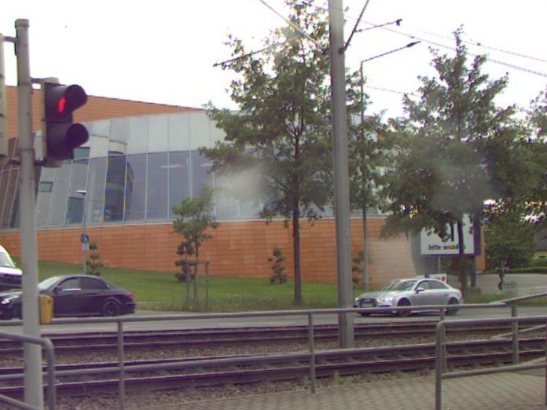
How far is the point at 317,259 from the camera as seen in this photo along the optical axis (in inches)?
2057

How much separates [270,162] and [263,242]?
17968 mm

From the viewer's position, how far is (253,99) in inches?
1354

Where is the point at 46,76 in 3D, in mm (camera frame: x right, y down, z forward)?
(-1641, -912, 5499)

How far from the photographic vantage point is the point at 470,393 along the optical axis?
29.3ft

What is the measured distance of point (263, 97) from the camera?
108ft

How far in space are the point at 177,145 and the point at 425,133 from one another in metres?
16.9

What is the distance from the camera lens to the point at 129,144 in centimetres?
5255

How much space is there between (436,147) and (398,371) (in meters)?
33.1

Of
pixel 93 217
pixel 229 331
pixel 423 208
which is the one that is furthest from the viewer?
pixel 93 217

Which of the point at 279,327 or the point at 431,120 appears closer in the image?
the point at 279,327

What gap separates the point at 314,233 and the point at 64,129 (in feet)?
156

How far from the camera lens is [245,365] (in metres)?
10.5

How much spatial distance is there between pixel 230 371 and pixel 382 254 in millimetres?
45949

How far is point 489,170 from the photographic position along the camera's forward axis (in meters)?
43.9

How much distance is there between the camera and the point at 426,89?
43.4 m

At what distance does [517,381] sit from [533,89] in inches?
1806

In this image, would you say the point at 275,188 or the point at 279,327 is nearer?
the point at 279,327

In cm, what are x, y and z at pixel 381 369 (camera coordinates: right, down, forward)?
(149, 228, 1169)

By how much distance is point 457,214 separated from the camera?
151 ft

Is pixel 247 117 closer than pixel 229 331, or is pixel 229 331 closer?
pixel 229 331

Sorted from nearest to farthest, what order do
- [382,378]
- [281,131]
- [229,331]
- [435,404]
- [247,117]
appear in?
[435,404] → [382,378] → [229,331] → [281,131] → [247,117]

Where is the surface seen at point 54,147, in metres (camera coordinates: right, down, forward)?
(-1.55, -0.41, 5.37)
